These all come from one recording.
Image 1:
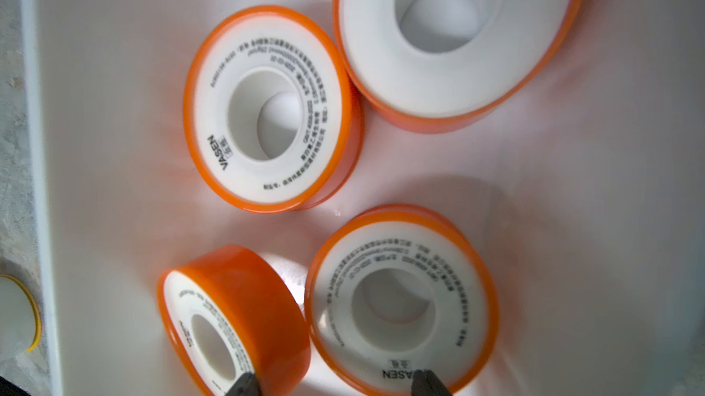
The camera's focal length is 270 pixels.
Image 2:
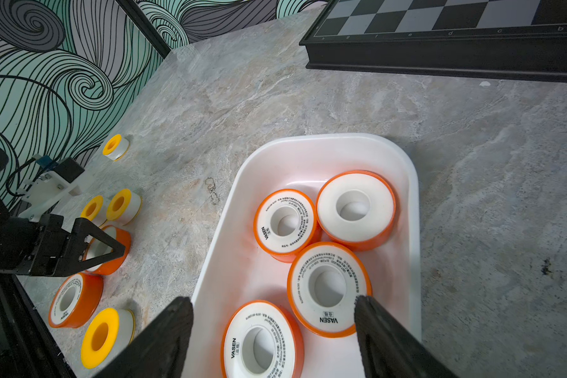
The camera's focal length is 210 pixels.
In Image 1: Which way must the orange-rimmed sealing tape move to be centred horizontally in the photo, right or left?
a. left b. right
b. right
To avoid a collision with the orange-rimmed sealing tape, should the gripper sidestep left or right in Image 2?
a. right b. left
a. right
